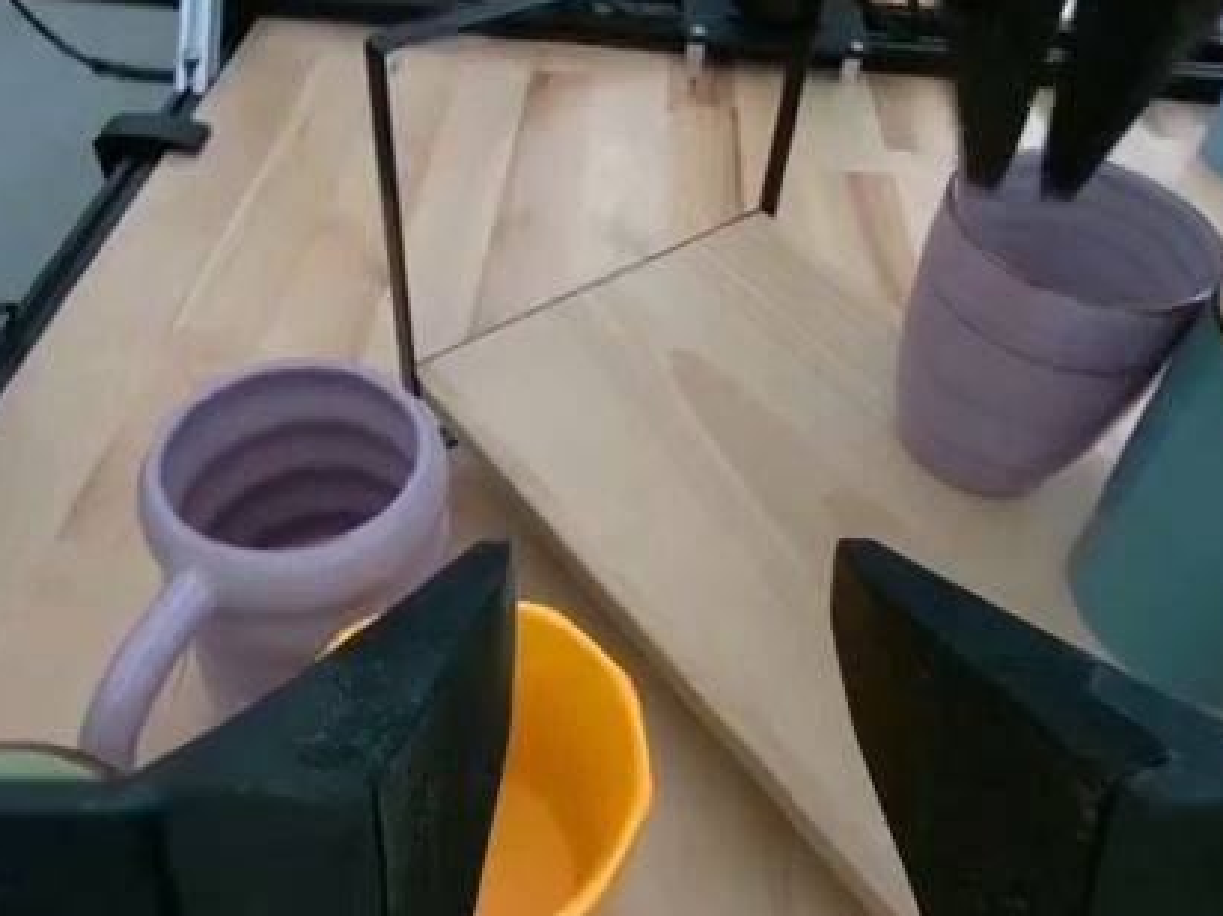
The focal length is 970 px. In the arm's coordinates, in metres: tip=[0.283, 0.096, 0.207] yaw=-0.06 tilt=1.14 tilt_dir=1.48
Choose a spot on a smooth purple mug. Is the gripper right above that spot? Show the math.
Smooth purple mug: pixel (1039, 343)
Where the gripper would land: below the picture
Gap right in the picture ≈ 0.131 m
Gap up in the picture ≈ 0.158 m
Picture right, in the arm's axes = (cos(yaw), sin(yaw)) = (cos(-0.06), sin(-0.06)) = (0.998, -0.060)
Picture up, in the arm's axes = (-sin(yaw), cos(yaw)) = (0.060, 0.998)
Move = gap right × picture right + gap up × picture up = 0.131 × (0.998, -0.060) + 0.158 × (0.060, 0.998) = (0.140, 0.150) m
Target = tip + move = (0.283, 0.096) + (0.140, 0.150) = (0.423, 0.246) m
Distance to move = √(0.140² + 0.150²) = 0.205 m
Lined up (within 0.02 m)? 0.205 ≥ 0.02, so no
